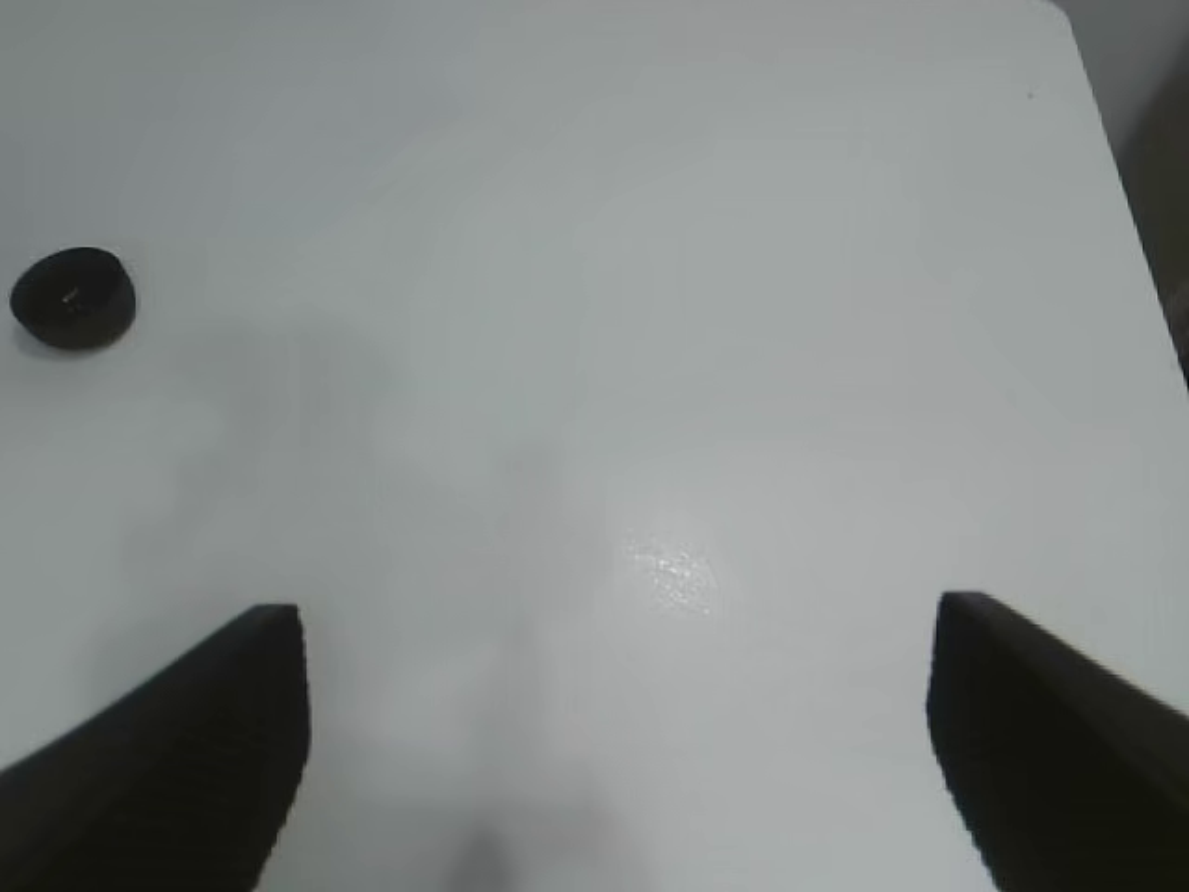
Operator: Does a 96mm opening suffice to grasp the teacup seen at (73,298) across its width? True or false?
Robot: true
Operator: What distance separates the teacup seen at (73,298) from the camera? [mm]
Robot: 408mm
